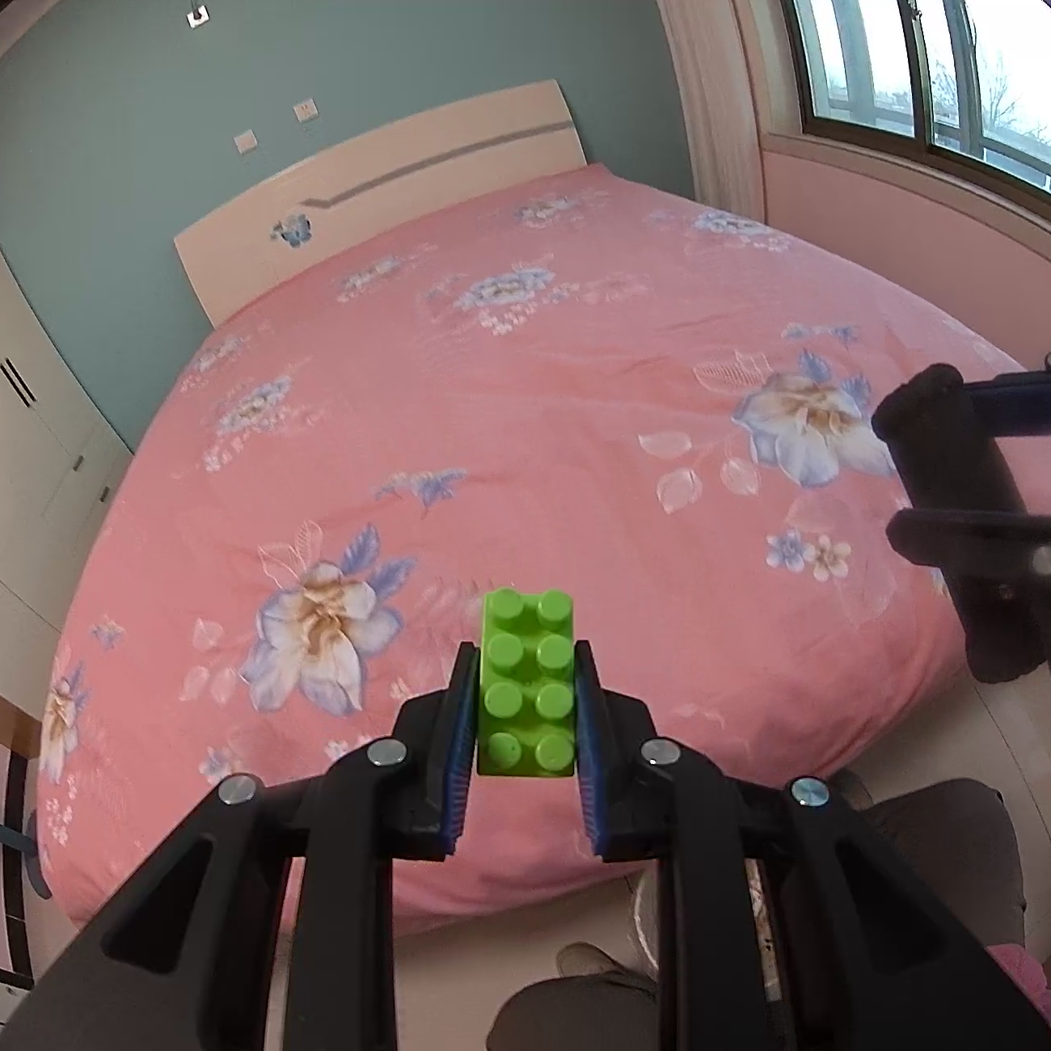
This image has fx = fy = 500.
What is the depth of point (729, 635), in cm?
37.4
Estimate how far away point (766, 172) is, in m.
1.449
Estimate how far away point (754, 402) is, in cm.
53.7
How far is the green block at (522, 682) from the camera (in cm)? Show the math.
Actual size ≈ 2.0 cm
Edges: (480, 681), (573, 684)
Size in pixels = √((573 - 480)² + (684 - 681)²) = 93 px
Distance = focal length × actual size / size in pixels = 500 × 2.0 / 93 = 10.8 cm
